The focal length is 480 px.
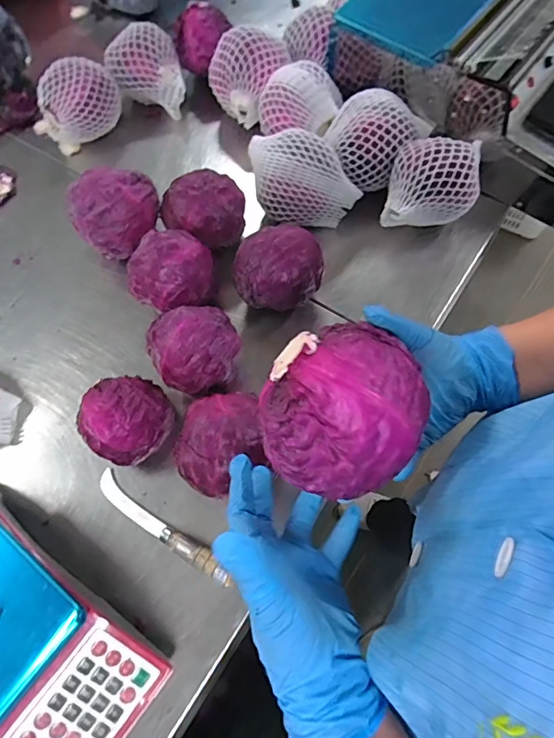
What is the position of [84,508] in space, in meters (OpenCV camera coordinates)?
(-0.235, 0.170, 0.583)

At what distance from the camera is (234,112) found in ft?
2.578

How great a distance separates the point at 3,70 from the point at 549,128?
2.944 ft

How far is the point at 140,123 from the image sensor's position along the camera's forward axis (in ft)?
2.783

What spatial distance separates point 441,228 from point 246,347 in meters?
0.349

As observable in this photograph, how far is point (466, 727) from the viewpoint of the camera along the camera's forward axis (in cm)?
19.7

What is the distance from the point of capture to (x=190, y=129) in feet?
2.752

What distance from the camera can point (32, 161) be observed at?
0.827 m

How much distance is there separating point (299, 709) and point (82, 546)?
377 mm

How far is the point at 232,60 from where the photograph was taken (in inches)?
29.16

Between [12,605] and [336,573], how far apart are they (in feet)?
0.995

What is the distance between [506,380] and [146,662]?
424 mm

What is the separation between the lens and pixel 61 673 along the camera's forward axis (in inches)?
17.44

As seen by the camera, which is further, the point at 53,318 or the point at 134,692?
the point at 53,318

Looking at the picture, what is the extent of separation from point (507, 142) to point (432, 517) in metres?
0.565

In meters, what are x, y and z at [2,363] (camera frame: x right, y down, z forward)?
(-0.378, -0.007, 0.659)

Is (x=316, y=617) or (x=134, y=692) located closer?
(x=316, y=617)

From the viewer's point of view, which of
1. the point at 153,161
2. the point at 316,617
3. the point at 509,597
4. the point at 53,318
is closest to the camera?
the point at 509,597

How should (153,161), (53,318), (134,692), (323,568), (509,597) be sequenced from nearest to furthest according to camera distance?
(509,597) → (323,568) → (134,692) → (53,318) → (153,161)

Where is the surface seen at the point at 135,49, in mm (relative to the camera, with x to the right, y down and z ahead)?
(-237, -534, 799)

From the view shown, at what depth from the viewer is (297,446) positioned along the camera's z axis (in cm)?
30.4

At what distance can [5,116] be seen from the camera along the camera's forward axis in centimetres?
85.5

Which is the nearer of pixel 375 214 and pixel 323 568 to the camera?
pixel 323 568
